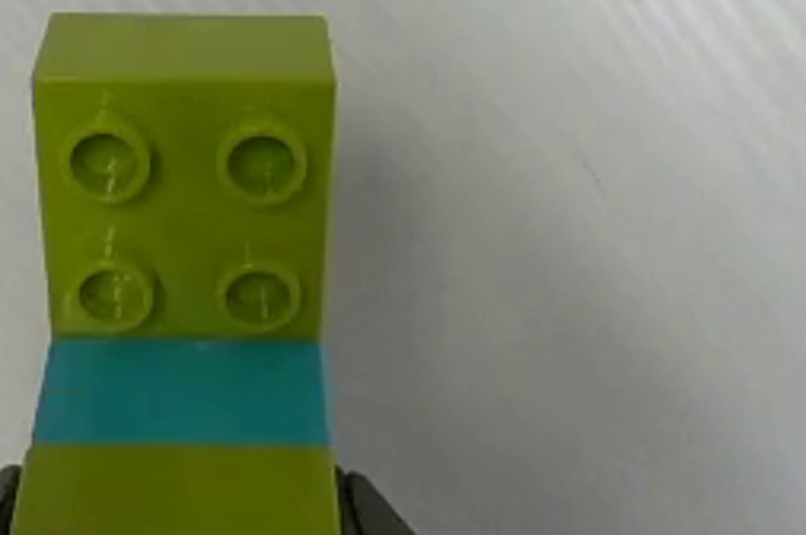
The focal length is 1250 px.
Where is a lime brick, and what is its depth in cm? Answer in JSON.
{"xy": [179, 122], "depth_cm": 13.3}
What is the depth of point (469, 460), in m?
0.228
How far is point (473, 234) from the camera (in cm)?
21.4
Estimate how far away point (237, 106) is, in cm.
13.2
